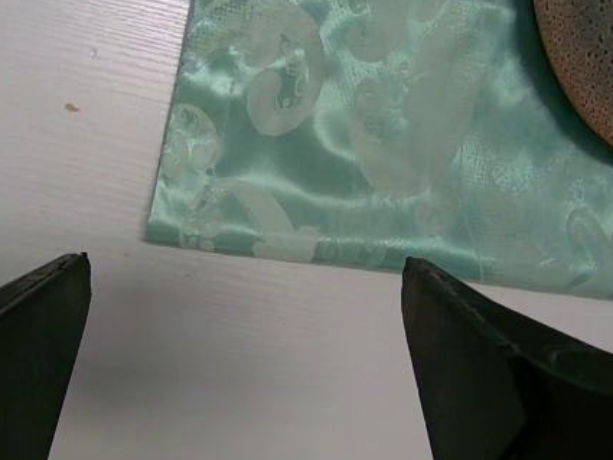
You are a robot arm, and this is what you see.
[request] Determine whether pixel (72, 431) is located at a distance greater than 50 cm from the camera.
[1] No [2] Yes
[reply] [1]
[request] Work out how far pixel (312, 279) is from the camera's viewpoint.
[1] 103.0 cm [2] 32.0 cm [3] 57.4 cm
[reply] [2]
[request] Compute the depth of pixel (20, 231) in camera coordinates.
[1] 12.7 cm [2] 27.4 cm
[reply] [2]
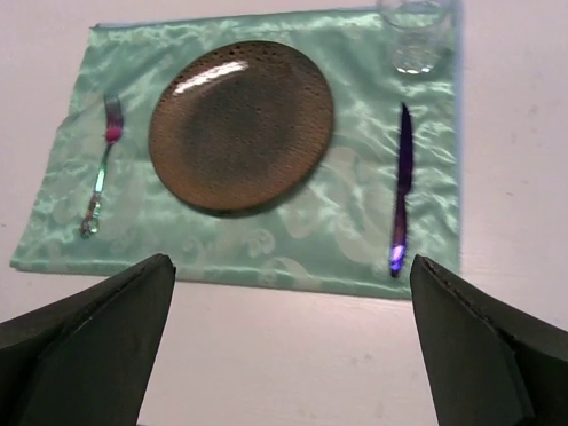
[request] Determine whether pixel (142, 159) is located at a distance greater than 90 cm from the camera.
[1] No [2] Yes
[reply] [1]
[request] Work out how far pixel (223, 270) is from the camera's viewpoint.
[1] 52.8 cm [2] 14.1 cm [3] 102.2 cm [4] 27.3 cm
[reply] [1]
[request] Compute the depth of pixel (504, 411) in camera coordinates.
[1] 7.8 cm [2] 15.7 cm
[reply] [1]
